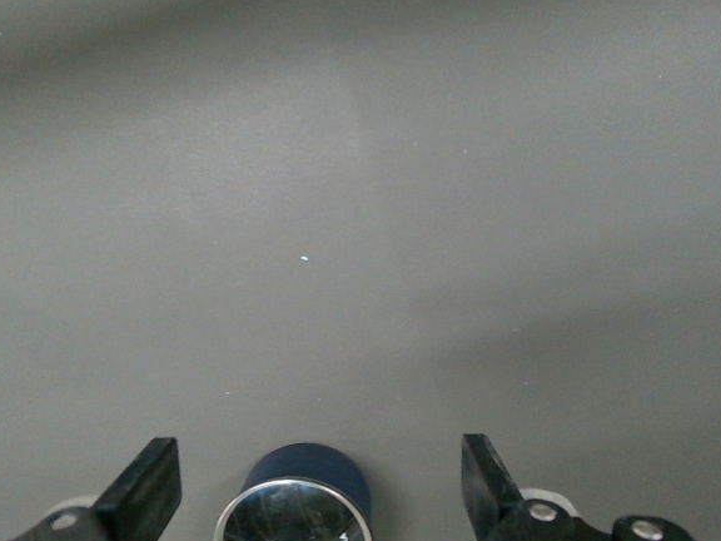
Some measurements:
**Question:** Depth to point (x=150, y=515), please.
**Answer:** 17.0 cm.

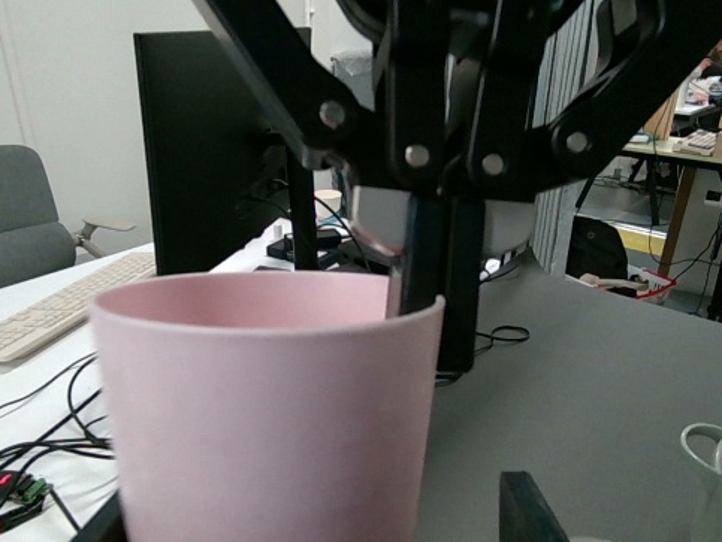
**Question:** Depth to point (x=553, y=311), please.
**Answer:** 102.9 cm.

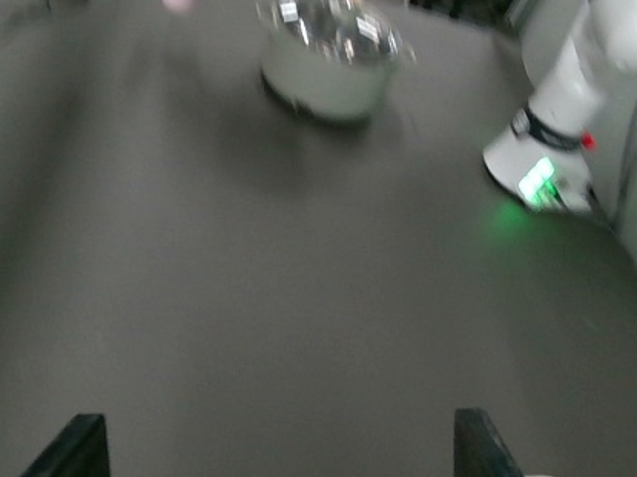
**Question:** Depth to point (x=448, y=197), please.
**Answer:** 105.1 cm.

